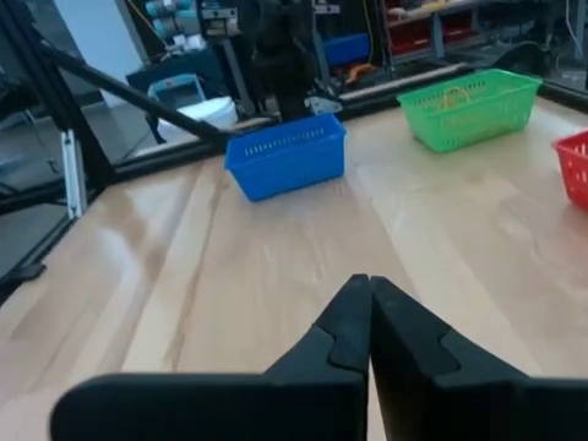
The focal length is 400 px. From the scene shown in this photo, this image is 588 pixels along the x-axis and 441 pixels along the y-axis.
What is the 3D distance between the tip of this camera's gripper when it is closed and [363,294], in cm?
1.9

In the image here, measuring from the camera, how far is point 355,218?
410mm

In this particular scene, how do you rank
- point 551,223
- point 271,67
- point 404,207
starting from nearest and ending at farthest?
point 551,223 < point 404,207 < point 271,67

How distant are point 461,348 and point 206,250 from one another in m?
0.395

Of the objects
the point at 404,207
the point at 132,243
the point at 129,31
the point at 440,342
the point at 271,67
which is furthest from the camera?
the point at 129,31

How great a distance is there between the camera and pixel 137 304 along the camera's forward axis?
39.0 cm

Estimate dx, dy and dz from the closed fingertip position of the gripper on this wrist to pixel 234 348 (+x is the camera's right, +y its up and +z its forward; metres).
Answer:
(-0.065, -0.076, 0.194)

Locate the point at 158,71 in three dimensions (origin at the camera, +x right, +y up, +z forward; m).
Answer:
(-0.808, 0.899, 2.490)

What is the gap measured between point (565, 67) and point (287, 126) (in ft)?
10.778

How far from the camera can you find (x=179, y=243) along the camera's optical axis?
476 mm

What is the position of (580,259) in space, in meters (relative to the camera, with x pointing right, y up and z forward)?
(0.210, -0.028, 0.270)

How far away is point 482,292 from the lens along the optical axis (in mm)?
274

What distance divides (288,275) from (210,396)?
1.070 feet

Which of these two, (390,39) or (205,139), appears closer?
(205,139)

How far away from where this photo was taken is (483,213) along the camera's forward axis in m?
0.352

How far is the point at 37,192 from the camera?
29.89 inches

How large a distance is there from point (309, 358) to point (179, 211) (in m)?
0.519

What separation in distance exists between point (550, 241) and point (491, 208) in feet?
0.228

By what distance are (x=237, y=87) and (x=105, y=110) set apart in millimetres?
2562

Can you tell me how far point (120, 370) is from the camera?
318mm

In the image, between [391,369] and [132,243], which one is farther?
[132,243]

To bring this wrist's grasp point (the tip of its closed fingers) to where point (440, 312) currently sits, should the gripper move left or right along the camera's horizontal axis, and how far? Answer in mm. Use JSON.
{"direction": "right", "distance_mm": 81}

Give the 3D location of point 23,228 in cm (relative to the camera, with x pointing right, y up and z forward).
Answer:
(-48.3, -1.4, 76.6)

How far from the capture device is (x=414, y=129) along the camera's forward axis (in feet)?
1.744

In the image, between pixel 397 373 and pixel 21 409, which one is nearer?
pixel 397 373

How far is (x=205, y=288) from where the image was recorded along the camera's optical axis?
381 millimetres

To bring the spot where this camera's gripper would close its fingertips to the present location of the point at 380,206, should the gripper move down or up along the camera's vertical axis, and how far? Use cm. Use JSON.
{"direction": "up", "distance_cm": 3.4}
